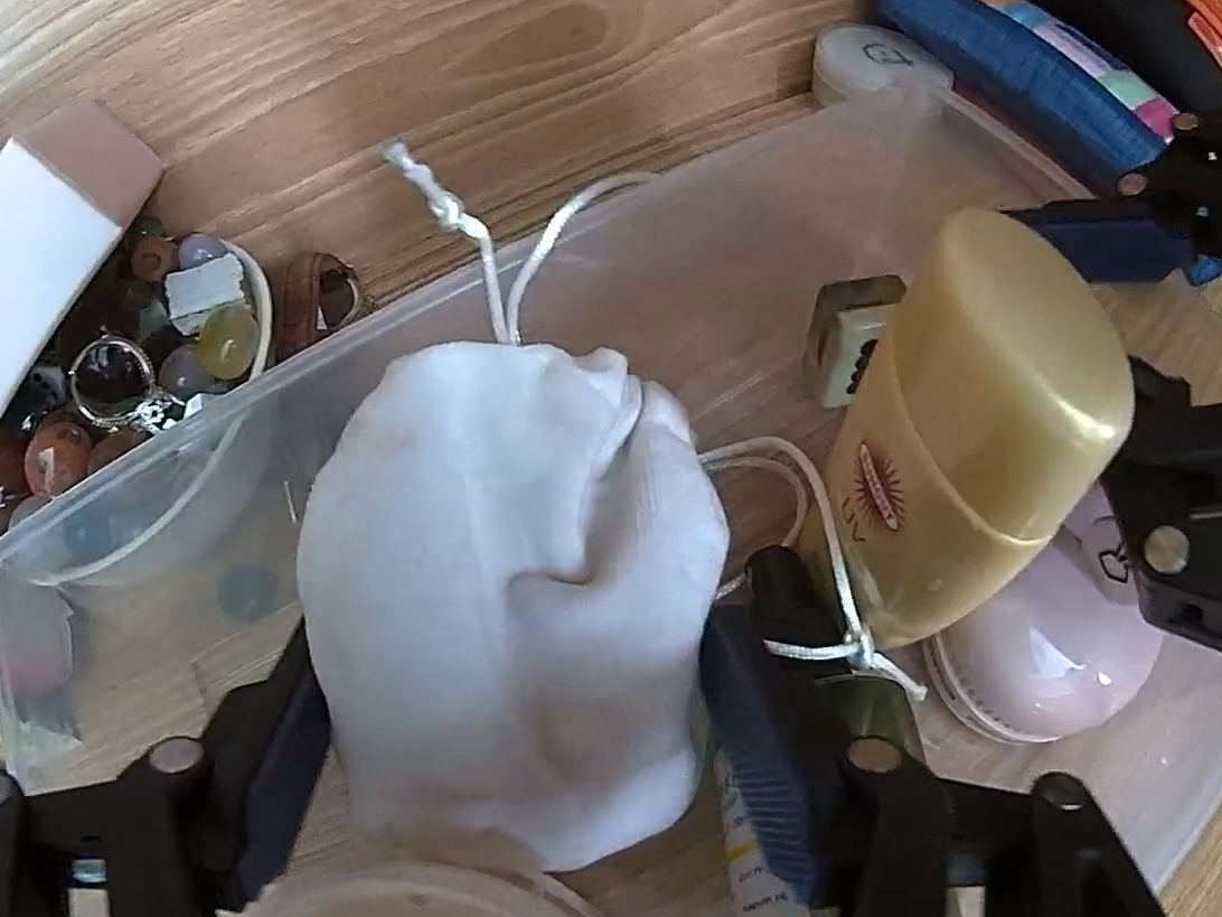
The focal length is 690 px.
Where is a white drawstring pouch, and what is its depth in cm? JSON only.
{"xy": [513, 542], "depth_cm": 10.2}
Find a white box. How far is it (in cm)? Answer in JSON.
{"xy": [65, 188], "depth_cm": 10.4}
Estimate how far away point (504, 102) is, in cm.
21.5
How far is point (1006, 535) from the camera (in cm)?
7.7
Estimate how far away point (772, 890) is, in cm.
8.8
